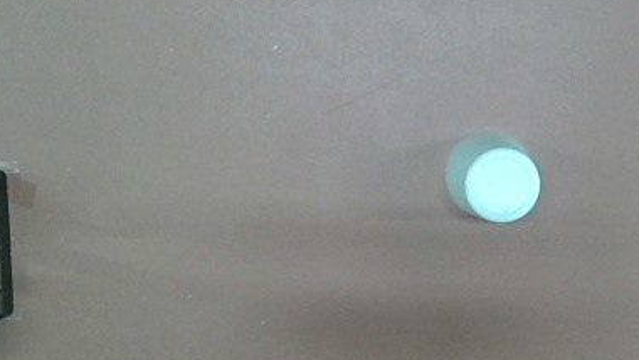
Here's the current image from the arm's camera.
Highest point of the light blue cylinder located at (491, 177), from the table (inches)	3.4
